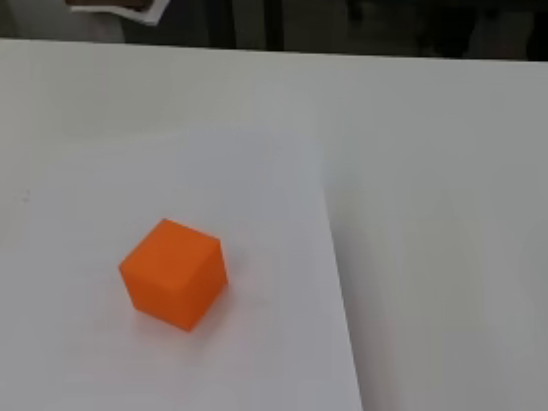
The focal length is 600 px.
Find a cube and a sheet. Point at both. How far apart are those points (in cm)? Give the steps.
Cube: pixel (173, 273), depth ≈ 32.9 cm
Sheet: pixel (247, 362), depth ≈ 33.3 cm
Gap in the image plane ≈ 6.4 cm
Depth gap = 33.3 − 32.9 = 0.4 cm
Distance = √(gap in the image plane² + depth gap²) = √(6.4² + 0.4²) = 6.4 cm
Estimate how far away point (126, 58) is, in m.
0.708
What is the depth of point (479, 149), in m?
0.591
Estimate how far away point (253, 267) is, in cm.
37.8
